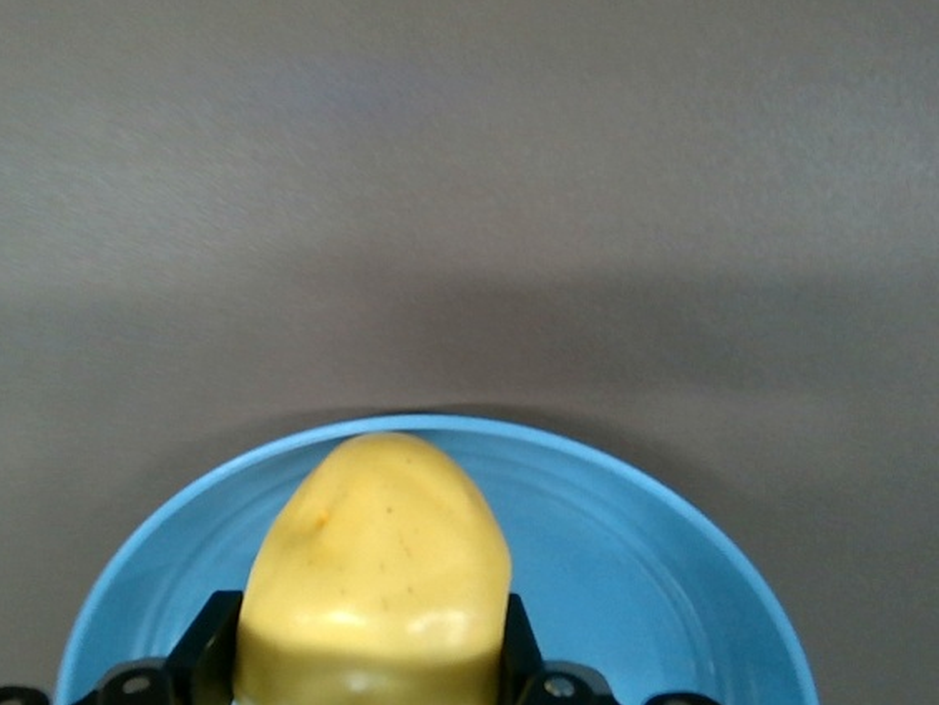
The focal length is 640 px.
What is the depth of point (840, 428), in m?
0.164
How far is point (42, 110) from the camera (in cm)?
16.1
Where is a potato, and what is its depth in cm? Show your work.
Pixel: (377, 599)
Edge pixels: (245, 599), (502, 629)
Apparent size = sqrt((502 - 245)**2 + (629 - 599)**2) = 259 px
Actual size ~ 5.5 cm
Depth = focal length * actual size / apparent size = 640 * 5.5 / 259 = 13.6 cm
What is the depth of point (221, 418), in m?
0.174
